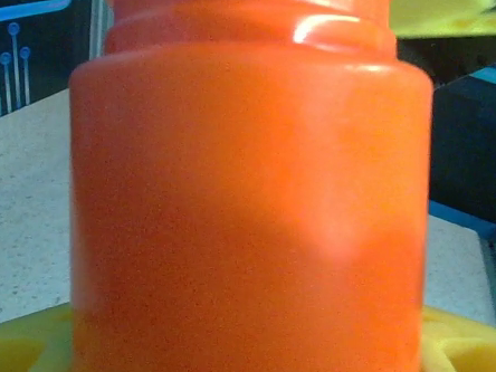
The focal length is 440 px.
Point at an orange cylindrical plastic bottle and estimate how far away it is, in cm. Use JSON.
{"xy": [250, 227], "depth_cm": 4.8}
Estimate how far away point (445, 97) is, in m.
0.631
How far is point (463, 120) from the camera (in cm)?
63.4
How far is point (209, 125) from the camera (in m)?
0.048
